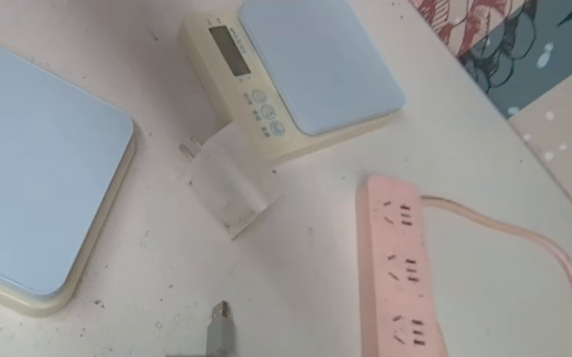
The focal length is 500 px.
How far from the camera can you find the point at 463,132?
21.72 inches

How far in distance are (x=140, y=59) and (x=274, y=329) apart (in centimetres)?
21.6

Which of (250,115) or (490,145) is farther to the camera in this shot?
(490,145)

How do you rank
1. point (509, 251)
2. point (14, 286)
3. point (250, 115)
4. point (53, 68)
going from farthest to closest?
point (509, 251), point (250, 115), point (53, 68), point (14, 286)

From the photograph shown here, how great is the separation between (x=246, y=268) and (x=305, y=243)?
0.057m

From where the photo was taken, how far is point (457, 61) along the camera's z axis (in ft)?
2.171

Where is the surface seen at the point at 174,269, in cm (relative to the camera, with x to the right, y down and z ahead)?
(-7.5, 5.6, 32.4)

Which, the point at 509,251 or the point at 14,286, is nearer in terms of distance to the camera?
the point at 14,286

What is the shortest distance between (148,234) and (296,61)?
19.0cm

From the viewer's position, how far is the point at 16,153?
0.267m

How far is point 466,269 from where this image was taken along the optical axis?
0.464m

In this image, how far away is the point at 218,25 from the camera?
0.414 meters

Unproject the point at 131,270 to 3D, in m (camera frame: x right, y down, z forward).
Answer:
(-0.100, 0.055, 0.308)

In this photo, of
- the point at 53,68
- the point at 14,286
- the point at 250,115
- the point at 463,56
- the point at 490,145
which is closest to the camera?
the point at 14,286

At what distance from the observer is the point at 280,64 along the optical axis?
41.5cm

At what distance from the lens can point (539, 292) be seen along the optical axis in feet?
1.634

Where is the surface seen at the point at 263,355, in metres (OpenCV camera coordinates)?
(-0.018, 0.108, 0.332)

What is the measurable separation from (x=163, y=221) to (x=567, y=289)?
1.279 feet

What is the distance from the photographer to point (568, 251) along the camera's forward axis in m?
0.548

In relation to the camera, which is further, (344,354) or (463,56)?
(463,56)

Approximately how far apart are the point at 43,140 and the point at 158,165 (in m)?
0.090

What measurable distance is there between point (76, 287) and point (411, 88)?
1.273ft

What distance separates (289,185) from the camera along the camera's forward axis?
40.4 cm
